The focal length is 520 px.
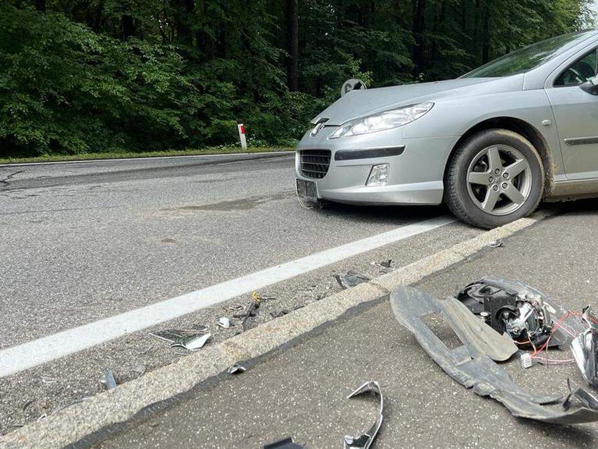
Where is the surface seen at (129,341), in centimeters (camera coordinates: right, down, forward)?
(-67, 47, 215)

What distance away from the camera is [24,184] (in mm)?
6631

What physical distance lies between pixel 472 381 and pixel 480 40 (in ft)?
106

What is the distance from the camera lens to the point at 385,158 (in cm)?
388

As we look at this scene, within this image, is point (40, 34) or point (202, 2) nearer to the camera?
point (40, 34)

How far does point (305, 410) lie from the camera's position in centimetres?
162

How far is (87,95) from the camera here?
14384mm

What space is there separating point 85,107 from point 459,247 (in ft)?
44.6

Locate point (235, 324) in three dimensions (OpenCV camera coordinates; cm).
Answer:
(-27, 44, 231)

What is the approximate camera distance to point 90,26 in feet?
54.4

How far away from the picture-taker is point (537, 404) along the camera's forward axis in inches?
60.6

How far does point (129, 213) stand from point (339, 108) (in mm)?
2053

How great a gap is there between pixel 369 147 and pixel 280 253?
44.2 inches

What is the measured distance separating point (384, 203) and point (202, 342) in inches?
86.7

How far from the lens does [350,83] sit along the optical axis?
5611 mm

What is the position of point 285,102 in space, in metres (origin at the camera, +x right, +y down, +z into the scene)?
(-0.46, -4.33, 18.66)

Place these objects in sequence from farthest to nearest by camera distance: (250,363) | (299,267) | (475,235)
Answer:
(475,235)
(299,267)
(250,363)

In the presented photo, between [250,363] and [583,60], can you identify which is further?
[583,60]

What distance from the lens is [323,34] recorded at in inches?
884

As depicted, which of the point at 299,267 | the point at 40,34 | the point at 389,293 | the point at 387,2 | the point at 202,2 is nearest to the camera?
the point at 389,293

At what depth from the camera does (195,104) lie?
16.0 metres

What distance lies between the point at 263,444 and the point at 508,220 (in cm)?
307
